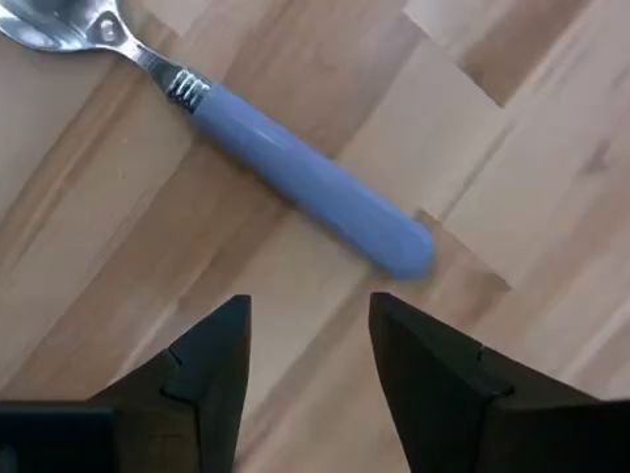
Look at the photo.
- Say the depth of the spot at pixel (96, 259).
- Approx. 4.8 inches
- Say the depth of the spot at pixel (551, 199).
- Approx. 5.8 inches
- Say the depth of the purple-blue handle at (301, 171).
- Approx. 4.9 inches
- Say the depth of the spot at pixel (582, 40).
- Approx. 5.5 inches
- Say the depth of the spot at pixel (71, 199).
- Approx. 4.6 inches
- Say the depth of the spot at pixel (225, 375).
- Approx. 2.7 inches
